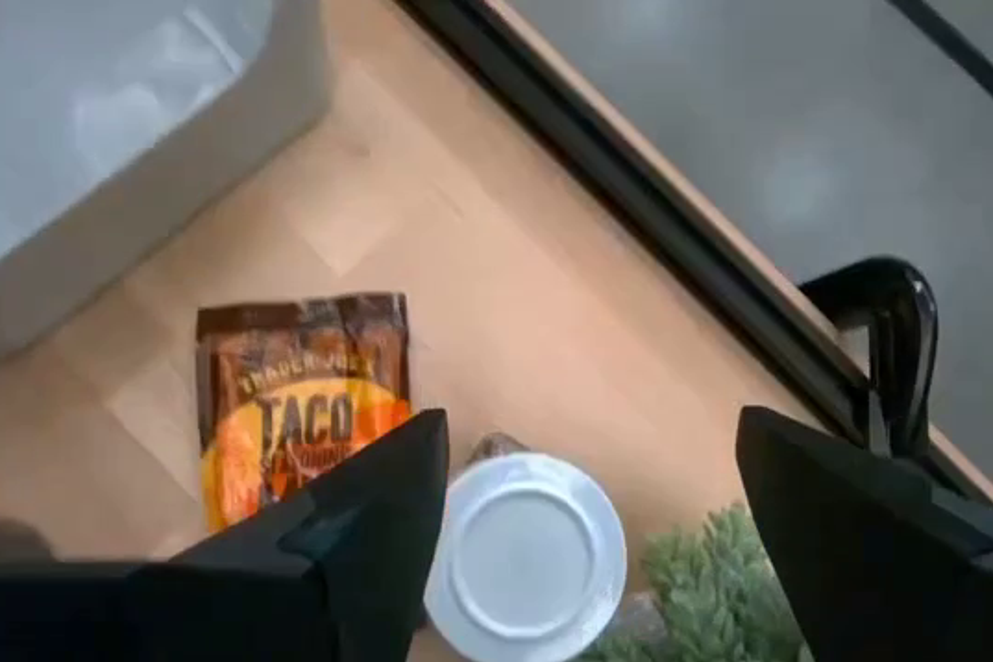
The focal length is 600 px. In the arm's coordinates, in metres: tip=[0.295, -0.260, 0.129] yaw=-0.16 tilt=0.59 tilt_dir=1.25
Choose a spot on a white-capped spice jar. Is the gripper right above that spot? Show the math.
White-capped spice jar: pixel (524, 544)
Spot straight below the gripper: (527, 451)
Error right in the image ≈ -0.010 m
Error up in the image ≈ -0.023 m
Image right, in the arm's axes = (cos(yaw), sin(yaw)) = (cos(-0.16), sin(-0.16)) = (0.987, -0.159)
Image up, in the arm's axes = (-sin(yaw), cos(yaw)) = (0.159, 0.987)
Move = error right × image right + error up × image up = -0.010 × (0.987, -0.159) + (-0.023) × (0.159, 0.987) = (-0.014, -0.021) m
New position = tip + move = (0.295, -0.260) + (-0.014, -0.021) = (0.281, -0.281) m
Distance to move = √((-0.014)² + (-0.021)²) = 0.025 m
Lined up (within 0.02 m)? 0.025 ≥ 0.02, so no
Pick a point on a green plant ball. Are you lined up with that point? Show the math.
Green plant ball: pixel (705, 592)
Spot straight below the gripper: (527, 451)
Error right in the image ≈ 0.038 m
Error up in the image ≈ -0.037 m
Image right, in the arm's axes = (cos(yaw), sin(yaw)) = (cos(-0.16), sin(-0.16)) = (0.987, -0.159)
Image up, in the arm's axes = (-sin(yaw), cos(yaw)) = (0.159, 0.987)
Move = error right × image right + error up × image up = 0.038 × (0.987, -0.159) + (-0.037) × (0.159, 0.987) = (0.032, -0.043) m
New position = tip + move = (0.295, -0.260) + (0.032, -0.043) = (0.327, -0.303) m
Distance to move = √(0.032² + (-0.043)²) = 0.054 m
Lined up (within 0.02 m)? 0.054 ≥ 0.02, so no
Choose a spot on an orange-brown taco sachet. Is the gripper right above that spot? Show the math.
Orange-brown taco sachet: pixel (302, 416)
Spot straight below the gripper: (527, 451)
Error right in the image ≈ -0.086 m
Error up in the image ≈ 0.011 m
Image right, in the arm's axes = (cos(yaw), sin(yaw)) = (cos(-0.16), sin(-0.16)) = (0.987, -0.159)
Image up, in the arm's axes = (-sin(yaw), cos(yaw)) = (0.159, 0.987)
Move = error right × image right + error up × image up = -0.086 × (0.987, -0.159) + 0.011 × (0.159, 0.987) = (-0.083, 0.025) m
New position = tip + move = (0.295, -0.260) + (-0.083, 0.025) = (0.212, -0.235) m
Distance to move = √((-0.083)² + 0.025²) = 0.087 m
Lined up (within 0.02 m)? 0.087 ≥ 0.02, so no
